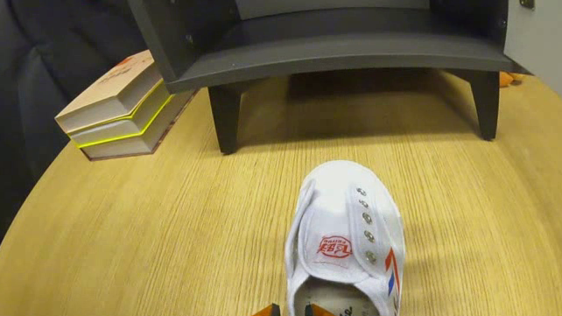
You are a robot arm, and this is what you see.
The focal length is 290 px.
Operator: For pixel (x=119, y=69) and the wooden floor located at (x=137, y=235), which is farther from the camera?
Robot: pixel (x=119, y=69)
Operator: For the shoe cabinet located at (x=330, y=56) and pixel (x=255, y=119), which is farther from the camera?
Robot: pixel (x=255, y=119)
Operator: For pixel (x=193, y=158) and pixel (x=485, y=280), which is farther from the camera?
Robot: pixel (x=193, y=158)
